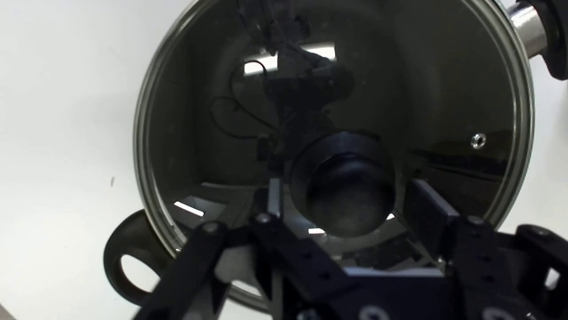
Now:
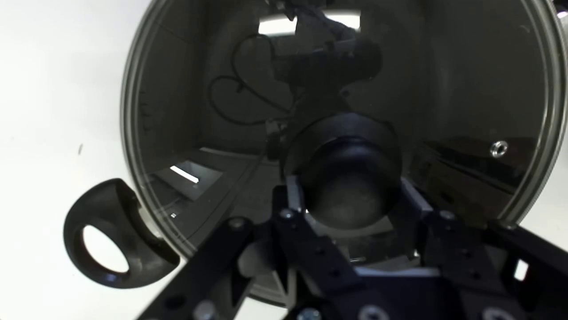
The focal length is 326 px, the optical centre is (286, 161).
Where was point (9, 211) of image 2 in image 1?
[51, 246]
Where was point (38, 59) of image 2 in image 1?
[67, 106]
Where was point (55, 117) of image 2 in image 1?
[86, 156]
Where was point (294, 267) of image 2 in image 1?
on the gripper
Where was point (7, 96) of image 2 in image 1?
[41, 142]
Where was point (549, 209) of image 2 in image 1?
[556, 189]
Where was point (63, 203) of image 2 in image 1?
[100, 233]
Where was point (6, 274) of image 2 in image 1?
[52, 305]
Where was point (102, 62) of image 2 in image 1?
[125, 102]
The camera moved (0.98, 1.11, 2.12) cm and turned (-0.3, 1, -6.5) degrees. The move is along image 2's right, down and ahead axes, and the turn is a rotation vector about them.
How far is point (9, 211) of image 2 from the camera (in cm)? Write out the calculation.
Same point in image 1: (51, 246)
Lens distortion: small
Without the rotation = (51, 246) rotated by (0.3, -1, 6.5) degrees = (34, 218)
Disparity in x = 34 - 9 = 25 px
Pixels from centre = 34 - 286 = -252 px
Depth = (focal length · move right - pixels from centre · move ahead) / disparity = (326 · 0.98 - (-252) · 2.12) / 25 = (319.48 - (-534.24)) / 25 = 853.72 / 25 = 34.1 cm
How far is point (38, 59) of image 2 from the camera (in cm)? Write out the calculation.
Same point in image 1: (67, 106)
Lens distortion: small
Without the rotation = (67, 106) rotated by (0.3, -1, 6.5) degrees = (66, 78)
Disparity in x = 66 - 38 = 28 px
Pixels from centre = 66 - 286 = -220 px
Depth = (focal length · move right - pixels from centre · move ahead) / disparity = (326 · 0.98 - (-220) · 2.12) / 28 = (319.48 - (-466.4)) / 28 = 785.88 / 28 = 28.1 cm
